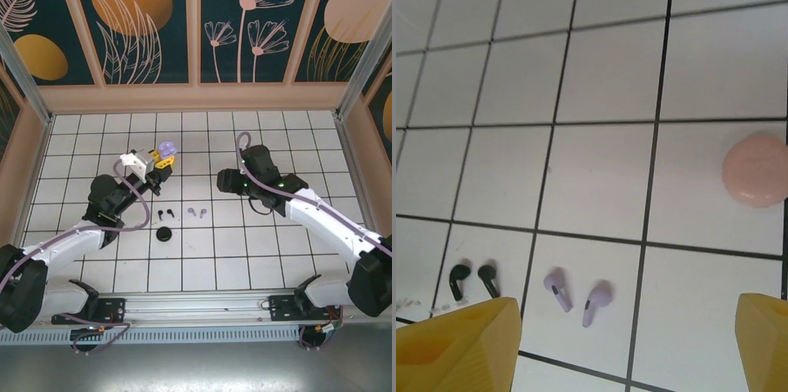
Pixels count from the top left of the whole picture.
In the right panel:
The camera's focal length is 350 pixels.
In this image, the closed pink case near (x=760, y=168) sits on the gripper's right.
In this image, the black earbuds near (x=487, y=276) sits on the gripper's left.
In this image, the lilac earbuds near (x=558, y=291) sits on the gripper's left.
